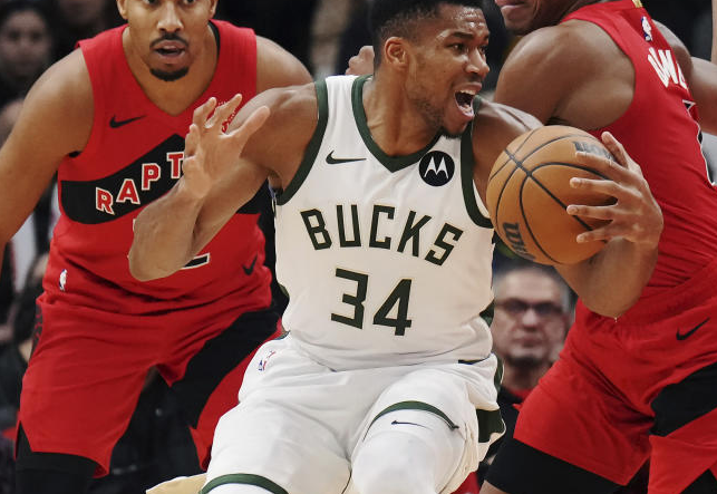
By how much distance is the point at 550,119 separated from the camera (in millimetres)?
9321

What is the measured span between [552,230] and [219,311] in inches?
92.7

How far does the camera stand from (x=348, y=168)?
8897 mm

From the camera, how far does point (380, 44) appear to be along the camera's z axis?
29.5ft

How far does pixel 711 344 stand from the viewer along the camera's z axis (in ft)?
30.5

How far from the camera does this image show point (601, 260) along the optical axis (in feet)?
28.1

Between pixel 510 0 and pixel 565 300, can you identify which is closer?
pixel 510 0

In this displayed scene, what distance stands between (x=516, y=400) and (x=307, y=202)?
4189 millimetres

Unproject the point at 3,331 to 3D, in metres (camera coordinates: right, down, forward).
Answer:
(-1.65, 0.40, 15.66)

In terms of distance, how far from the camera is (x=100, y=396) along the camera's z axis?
1018 centimetres

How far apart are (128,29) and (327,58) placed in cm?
884

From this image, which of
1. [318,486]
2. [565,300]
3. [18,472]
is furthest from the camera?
[565,300]

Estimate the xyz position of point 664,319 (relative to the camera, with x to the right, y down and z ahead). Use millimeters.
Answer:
(852, 202, 9350)

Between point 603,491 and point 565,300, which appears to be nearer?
point 603,491

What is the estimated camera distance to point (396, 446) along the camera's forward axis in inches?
324

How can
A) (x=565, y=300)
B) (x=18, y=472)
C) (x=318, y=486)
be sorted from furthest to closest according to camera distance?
(x=565, y=300) > (x=18, y=472) > (x=318, y=486)

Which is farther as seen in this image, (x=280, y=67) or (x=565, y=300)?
(x=565, y=300)

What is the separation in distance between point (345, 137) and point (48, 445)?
1644 mm

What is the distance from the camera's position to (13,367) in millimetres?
14378

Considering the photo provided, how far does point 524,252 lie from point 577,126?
903mm

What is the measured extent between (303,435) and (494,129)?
981 millimetres

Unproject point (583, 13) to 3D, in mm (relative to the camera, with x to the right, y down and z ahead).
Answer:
(635, -657, 9441)

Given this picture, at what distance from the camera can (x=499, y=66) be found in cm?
1766
